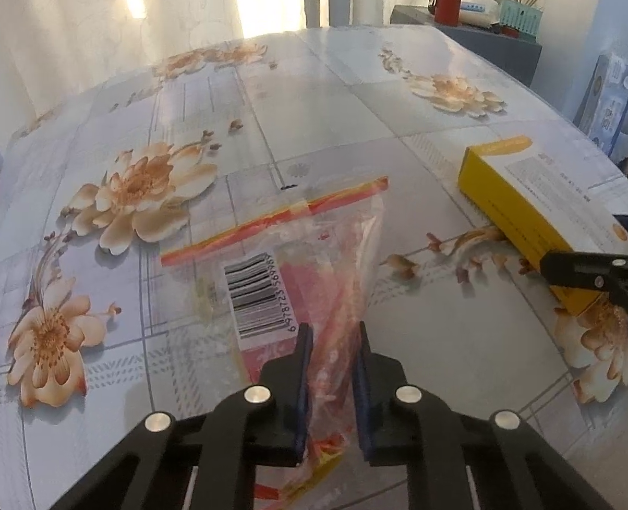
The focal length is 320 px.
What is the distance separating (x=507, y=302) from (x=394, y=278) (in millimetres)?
63

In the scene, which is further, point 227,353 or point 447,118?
point 447,118

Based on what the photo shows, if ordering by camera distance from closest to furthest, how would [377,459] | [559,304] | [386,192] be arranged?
1. [377,459]
2. [559,304]
3. [386,192]

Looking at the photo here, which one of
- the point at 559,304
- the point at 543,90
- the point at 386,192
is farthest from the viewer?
the point at 543,90

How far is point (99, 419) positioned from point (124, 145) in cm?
23.4

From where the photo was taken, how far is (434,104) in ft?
0.868

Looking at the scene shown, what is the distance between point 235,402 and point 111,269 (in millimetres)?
140

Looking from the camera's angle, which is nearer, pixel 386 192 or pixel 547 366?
pixel 547 366

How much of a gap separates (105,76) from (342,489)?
48.31 inches

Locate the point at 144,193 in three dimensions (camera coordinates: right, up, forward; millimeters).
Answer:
(-122, 44, 202)

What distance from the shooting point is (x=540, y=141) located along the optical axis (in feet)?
0.779

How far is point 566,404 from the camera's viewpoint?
0.352ft

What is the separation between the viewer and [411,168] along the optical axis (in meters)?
0.207

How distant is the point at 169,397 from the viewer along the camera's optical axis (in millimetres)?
123

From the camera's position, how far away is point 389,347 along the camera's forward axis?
13.5 cm

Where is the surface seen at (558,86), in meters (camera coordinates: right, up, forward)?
(1.090, 0.757, 0.962)

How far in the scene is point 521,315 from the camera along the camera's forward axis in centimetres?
13.9

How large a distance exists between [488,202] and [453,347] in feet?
0.306

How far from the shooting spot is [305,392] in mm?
83

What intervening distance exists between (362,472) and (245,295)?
0.096 m

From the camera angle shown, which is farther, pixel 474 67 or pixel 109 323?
pixel 474 67

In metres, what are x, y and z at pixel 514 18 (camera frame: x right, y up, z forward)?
(0.781, 0.941, 0.810)

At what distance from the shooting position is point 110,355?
133 mm
